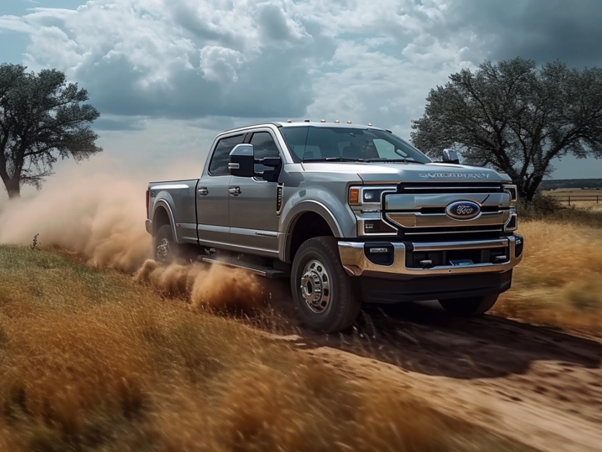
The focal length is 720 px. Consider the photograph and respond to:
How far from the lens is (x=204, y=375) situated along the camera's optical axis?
492 cm

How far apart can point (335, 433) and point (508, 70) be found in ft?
103

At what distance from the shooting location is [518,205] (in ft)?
107

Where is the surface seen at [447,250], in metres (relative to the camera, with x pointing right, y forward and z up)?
(1.30, 6.45, -0.22)

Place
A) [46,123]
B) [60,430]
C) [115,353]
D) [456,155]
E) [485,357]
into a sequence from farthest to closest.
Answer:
1. [46,123]
2. [456,155]
3. [485,357]
4. [115,353]
5. [60,430]

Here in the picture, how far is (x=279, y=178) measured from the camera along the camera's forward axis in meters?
7.58

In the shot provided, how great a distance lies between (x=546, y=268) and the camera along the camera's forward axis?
33.0 feet

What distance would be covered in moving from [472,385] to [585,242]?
7848mm

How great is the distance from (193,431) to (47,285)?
5.22m

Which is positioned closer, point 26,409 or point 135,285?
point 26,409

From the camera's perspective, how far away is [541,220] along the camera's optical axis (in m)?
23.9

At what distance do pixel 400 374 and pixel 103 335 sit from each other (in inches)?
89.6

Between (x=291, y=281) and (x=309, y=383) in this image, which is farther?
(x=291, y=281)

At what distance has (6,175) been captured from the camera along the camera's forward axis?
37396mm

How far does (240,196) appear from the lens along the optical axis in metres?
8.30

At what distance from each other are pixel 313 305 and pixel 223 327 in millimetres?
1224

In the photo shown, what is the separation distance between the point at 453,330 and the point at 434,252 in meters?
1.15

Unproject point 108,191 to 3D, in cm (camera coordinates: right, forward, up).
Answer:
(-511, 1905, 91)

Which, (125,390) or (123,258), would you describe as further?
(123,258)

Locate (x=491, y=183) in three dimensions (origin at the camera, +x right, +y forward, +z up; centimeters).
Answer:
(179, 687, 40)

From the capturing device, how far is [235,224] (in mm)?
8464

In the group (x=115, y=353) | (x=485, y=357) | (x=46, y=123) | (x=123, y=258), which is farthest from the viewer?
(x=46, y=123)

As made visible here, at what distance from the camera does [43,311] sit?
6753 mm
